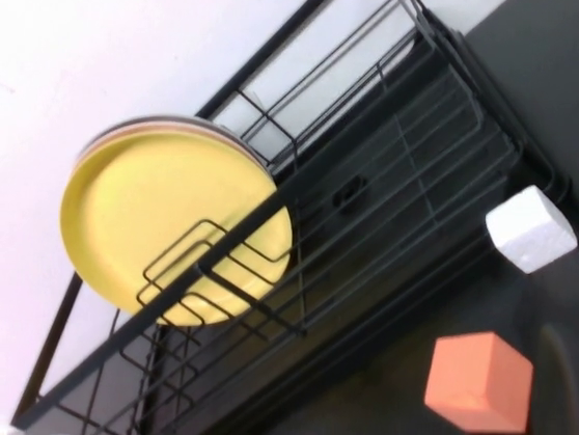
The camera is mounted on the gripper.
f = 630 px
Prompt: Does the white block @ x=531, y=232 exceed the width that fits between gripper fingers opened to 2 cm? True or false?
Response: true

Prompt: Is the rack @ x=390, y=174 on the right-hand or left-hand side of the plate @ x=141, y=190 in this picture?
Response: right

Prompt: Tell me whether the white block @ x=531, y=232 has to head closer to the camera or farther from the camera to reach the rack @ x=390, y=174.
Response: farther

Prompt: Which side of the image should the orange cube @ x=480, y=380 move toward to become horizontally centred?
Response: left

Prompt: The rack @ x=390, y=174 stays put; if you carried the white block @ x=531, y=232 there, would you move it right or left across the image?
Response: left

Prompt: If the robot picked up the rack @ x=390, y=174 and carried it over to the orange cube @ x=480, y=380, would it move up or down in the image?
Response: down

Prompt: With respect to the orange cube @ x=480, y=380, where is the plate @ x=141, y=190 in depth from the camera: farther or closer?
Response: farther

